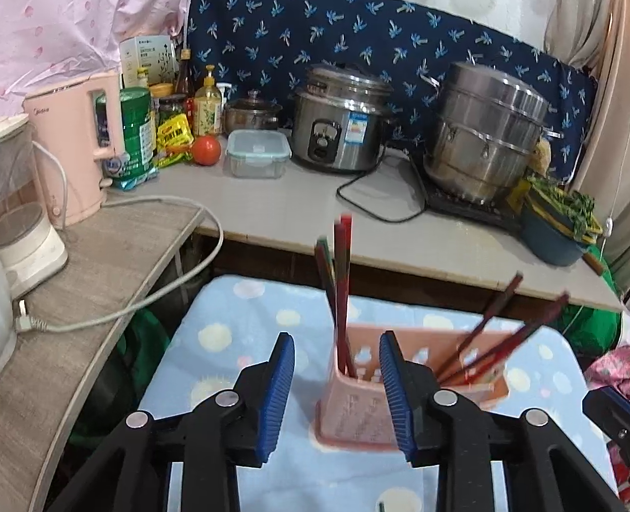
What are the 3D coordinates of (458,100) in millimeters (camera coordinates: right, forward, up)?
(313, 573, 349)

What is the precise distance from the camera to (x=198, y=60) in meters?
0.86

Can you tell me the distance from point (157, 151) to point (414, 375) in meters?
0.85

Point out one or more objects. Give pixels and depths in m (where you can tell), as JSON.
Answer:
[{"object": "counter", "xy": [284, 203], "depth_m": 0.623}, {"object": "white cable", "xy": [132, 304]}, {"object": "blue spotted tablecloth", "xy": [233, 334], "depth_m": 0.404}, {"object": "pink kettle", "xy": [78, 147]}, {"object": "pink perforated utensil basket", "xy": [351, 415], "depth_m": 0.247}, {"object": "rice cooker", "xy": [339, 132], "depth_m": 0.684}]

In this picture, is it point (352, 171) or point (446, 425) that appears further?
point (352, 171)

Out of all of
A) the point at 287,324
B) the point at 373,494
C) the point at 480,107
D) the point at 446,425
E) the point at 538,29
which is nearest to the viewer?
the point at 446,425

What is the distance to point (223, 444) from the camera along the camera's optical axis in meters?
0.06

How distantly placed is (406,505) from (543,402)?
274mm

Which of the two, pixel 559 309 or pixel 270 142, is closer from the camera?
pixel 559 309

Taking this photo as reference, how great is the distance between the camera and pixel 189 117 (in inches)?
30.54

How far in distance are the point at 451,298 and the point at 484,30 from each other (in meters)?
0.83

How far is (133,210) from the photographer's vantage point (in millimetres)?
484

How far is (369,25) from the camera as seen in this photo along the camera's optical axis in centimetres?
73.6

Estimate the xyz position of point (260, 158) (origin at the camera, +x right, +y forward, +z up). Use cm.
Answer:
(-12.0, 64.8, 21.1)

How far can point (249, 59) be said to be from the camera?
86.8 cm

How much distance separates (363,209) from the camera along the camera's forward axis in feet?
2.08

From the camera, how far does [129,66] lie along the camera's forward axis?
64.9 centimetres

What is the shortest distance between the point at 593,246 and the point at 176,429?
119.4 centimetres
